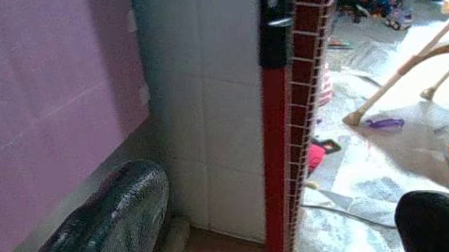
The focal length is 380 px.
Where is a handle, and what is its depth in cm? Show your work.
Location: (275, 20)
Endpoints: (260, 10), (287, 10)
Span in the image = 287 - 260 = 27 px
Actual span ~ 1.9 cm
Depth = focal length * actual span / span in the image = 380 * 1.9 / 27 = 26.7 cm
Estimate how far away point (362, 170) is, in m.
1.435
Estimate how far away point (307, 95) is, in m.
0.815
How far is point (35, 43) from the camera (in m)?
0.489
